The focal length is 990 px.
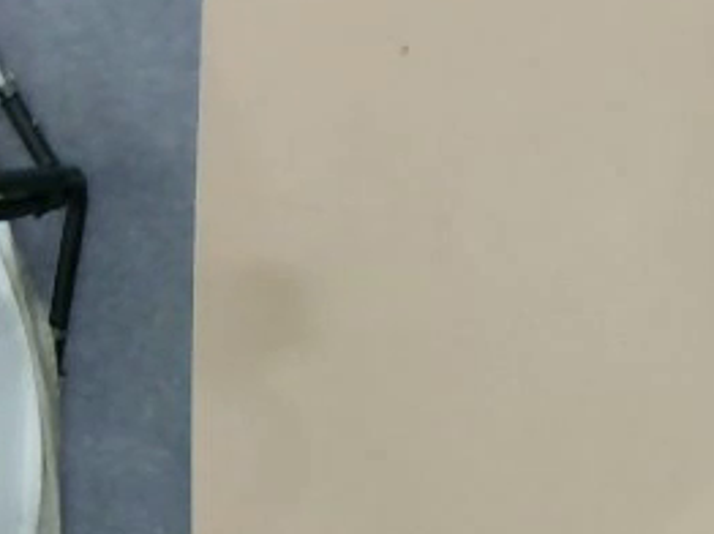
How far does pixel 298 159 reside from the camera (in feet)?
1.216

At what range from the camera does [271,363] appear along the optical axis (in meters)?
0.382

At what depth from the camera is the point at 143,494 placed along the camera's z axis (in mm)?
1281

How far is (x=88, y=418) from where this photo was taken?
126.5 centimetres

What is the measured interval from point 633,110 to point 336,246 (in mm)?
126

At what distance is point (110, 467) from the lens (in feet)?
4.183

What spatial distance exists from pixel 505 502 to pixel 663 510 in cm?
6.9

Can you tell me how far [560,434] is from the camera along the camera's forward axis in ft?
1.276

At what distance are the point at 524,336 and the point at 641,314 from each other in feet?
0.159

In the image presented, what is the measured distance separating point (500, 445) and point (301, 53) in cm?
17.2

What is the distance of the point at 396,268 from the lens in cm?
37.8

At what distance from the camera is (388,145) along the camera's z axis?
14.59 inches

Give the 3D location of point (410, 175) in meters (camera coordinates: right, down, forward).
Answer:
(0.020, -0.035, 0.372)

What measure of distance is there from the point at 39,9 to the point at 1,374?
456 millimetres

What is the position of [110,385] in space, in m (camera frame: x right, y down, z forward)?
(-0.323, 0.152, 1.258)

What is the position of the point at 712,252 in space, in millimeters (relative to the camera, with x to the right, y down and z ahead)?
(142, -7, 379)

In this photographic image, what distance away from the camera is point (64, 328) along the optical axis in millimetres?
1222

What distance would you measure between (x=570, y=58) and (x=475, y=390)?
0.442 ft
